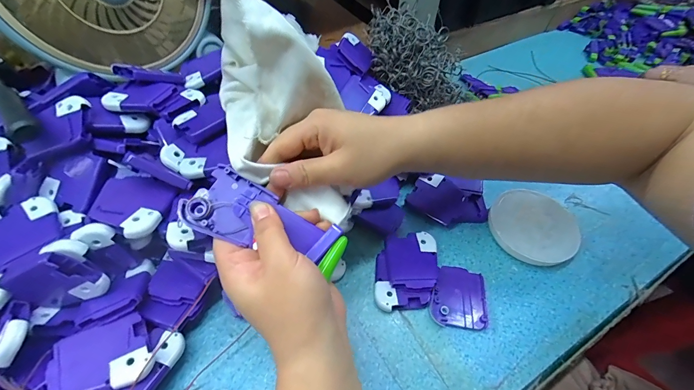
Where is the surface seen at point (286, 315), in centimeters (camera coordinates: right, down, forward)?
(-3.7, 7.4, 19.4)

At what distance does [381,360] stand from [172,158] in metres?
0.27

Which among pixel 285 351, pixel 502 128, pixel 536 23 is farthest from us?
pixel 536 23

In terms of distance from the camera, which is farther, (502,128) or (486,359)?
(486,359)

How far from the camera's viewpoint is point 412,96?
41.0 cm

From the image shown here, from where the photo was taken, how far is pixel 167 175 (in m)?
0.28

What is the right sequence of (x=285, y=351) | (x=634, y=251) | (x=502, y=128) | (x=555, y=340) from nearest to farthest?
1. (x=285, y=351)
2. (x=502, y=128)
3. (x=555, y=340)
4. (x=634, y=251)

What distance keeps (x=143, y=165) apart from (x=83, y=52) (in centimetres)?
24.4

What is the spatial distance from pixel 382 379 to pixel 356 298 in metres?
0.07

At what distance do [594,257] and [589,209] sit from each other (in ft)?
0.22

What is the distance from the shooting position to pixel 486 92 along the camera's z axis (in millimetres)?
493

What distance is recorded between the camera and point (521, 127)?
235 mm

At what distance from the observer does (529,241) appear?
339mm

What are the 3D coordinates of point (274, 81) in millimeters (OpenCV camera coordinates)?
(-58, -90, 253)

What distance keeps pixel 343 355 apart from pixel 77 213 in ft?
0.94

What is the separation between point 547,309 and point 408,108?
271 mm

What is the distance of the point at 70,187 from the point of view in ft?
1.00

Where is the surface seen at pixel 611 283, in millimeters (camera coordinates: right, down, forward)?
(274, 92, 328)

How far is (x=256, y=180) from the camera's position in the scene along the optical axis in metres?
0.25

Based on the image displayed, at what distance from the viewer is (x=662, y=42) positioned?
0.60 metres

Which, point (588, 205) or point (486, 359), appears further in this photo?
point (588, 205)

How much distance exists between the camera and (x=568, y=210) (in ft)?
1.26
